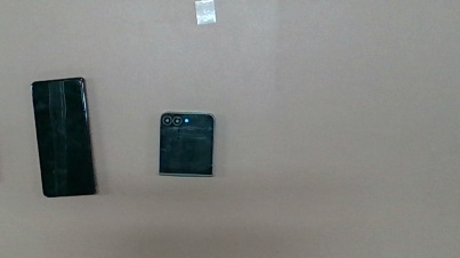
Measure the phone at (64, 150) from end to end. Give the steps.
True size: about 15.4 cm
Endpoints: (57, 80), (69, 195)
Size in pixels = sqrt((69 - 57)^2 + (195 - 80)^2) = 116 px
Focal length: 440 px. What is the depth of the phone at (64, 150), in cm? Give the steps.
Distance = focal length * true size / size in pixels = 440 * 15.4 / 116 = 58.4 cm
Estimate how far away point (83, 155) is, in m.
0.591
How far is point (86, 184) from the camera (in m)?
0.595
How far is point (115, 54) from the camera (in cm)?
58.1
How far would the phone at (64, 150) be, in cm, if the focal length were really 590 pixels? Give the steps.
Distance = focal length * true size / size in pixels = 590 * 15.4 / 116 = 78.3 cm
